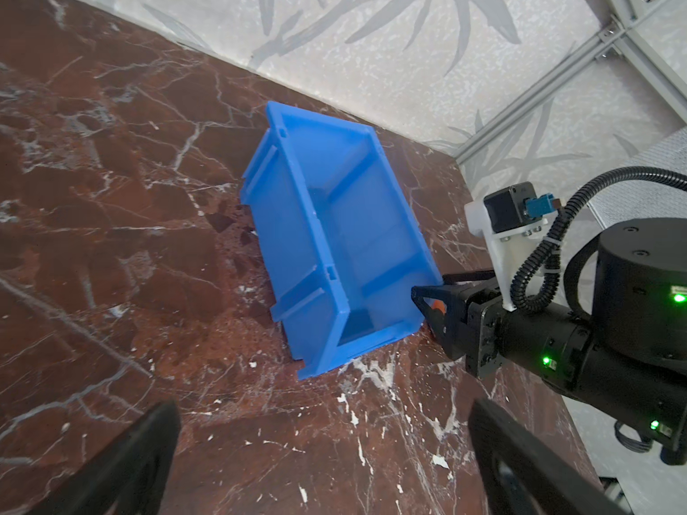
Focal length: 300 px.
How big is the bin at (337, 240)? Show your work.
True span ≈ 26.2 cm
Opposite edges: (270, 101), (379, 347)
Apparent span = √((379 − 270)² + (347 − 101)²) = 269 px
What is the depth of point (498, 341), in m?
0.255
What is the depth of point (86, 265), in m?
0.249
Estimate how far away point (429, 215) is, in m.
0.603
